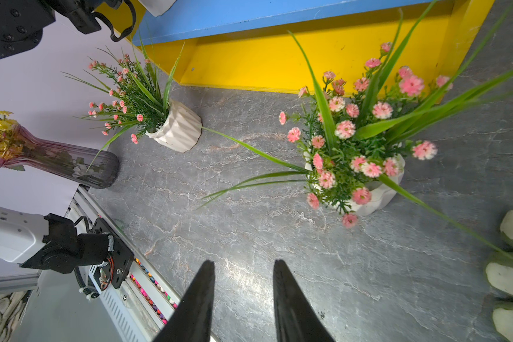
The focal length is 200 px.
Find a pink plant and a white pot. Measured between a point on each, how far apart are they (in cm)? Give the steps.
Pink plant: at (424, 150), depth ≈ 11.7 cm
White pot: at (178, 134), depth ≈ 38.8 cm
Gap in the image plane ≈ 23.5 cm
Depth gap = 38.8 - 11.7 = 27.1 cm
Straight-line distance = √(gap in the image plane² + depth gap²) = √(23.5² + 27.1²) = 35.9 cm
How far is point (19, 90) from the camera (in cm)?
50.7
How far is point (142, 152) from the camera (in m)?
0.527
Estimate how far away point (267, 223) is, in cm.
29.6
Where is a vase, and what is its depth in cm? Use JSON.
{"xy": [62, 159], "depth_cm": 46.7}
